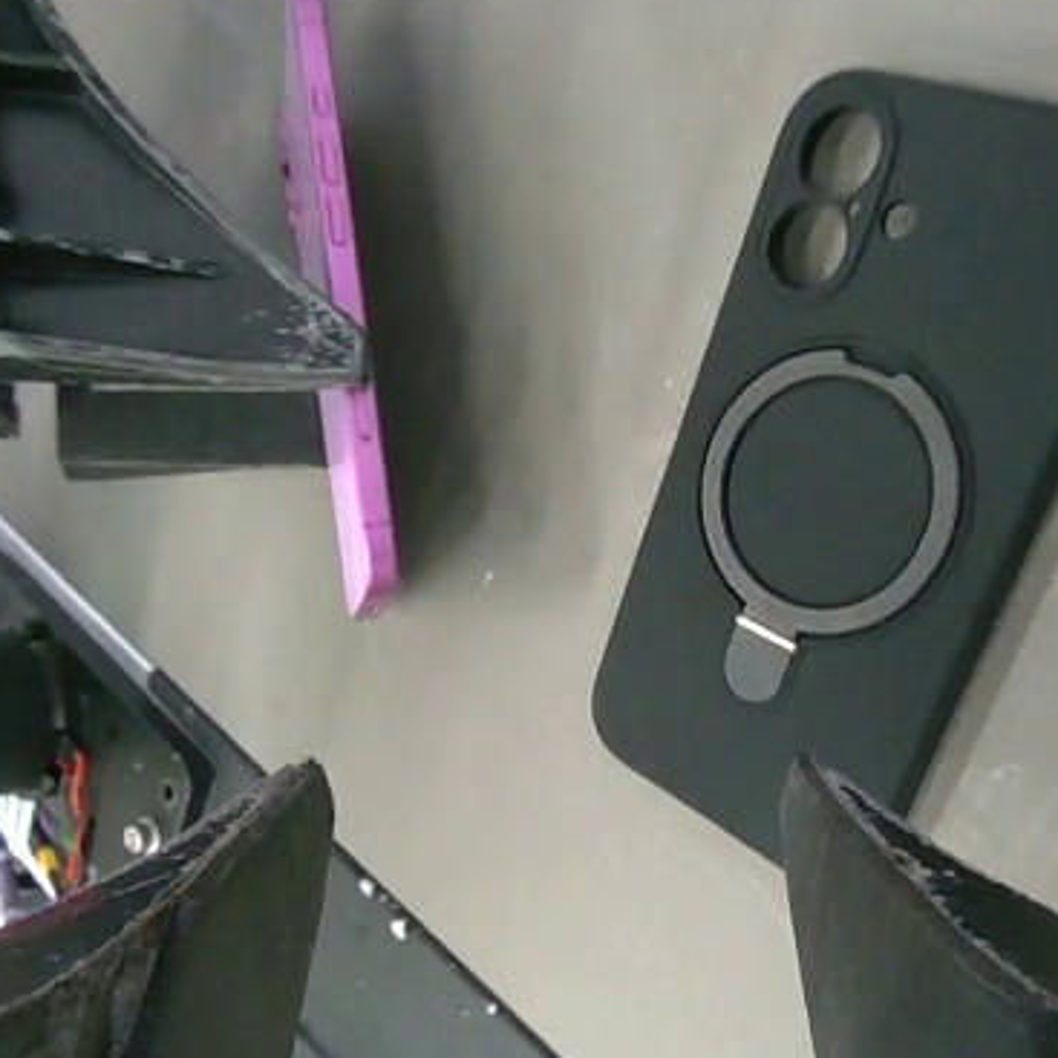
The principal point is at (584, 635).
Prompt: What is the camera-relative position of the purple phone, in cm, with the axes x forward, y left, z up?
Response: 25.5, 6.2, 11.6

